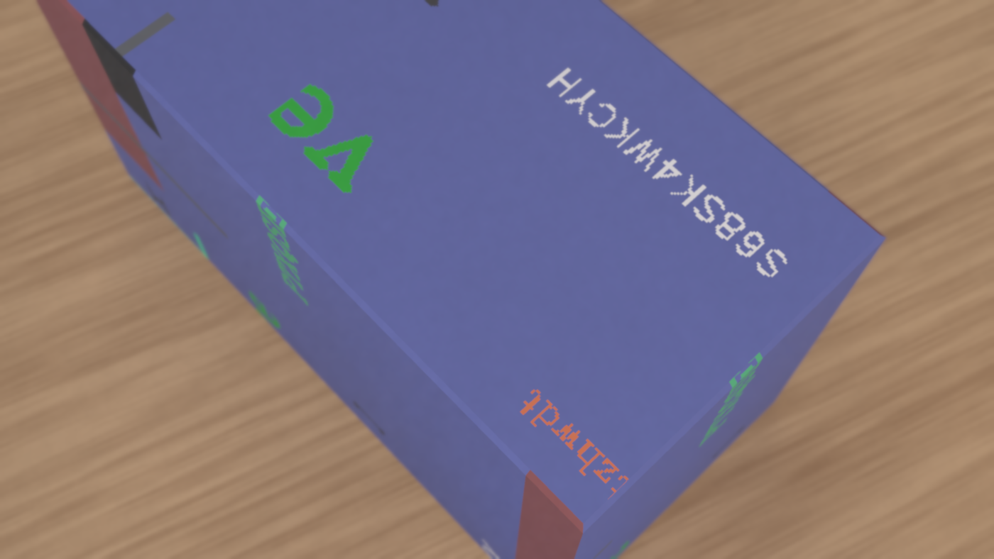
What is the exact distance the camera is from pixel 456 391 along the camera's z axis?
0.164 meters

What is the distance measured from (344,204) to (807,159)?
129mm

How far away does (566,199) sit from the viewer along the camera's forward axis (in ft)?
0.579

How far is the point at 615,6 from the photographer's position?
0.283 m

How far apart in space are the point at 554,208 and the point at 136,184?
12.2 centimetres

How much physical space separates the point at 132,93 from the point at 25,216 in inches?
3.03

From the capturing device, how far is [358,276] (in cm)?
17.1

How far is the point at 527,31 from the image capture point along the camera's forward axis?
0.189 m

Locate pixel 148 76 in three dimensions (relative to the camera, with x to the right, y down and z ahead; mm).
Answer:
(-53, -31, 184)

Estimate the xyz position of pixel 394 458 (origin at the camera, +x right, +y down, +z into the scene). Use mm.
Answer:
(-20, 35, 238)

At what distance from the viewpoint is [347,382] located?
0.727 feet

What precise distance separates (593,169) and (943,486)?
0.356ft

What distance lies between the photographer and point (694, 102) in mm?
184

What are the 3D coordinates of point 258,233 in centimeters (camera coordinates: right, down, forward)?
(-3.8, -0.7, 19.2)

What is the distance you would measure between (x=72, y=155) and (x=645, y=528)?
145mm

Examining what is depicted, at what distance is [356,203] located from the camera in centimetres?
17.6

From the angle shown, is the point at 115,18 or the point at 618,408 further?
the point at 115,18

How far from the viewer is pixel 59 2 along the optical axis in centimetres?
19.1

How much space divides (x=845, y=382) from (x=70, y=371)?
0.510 feet
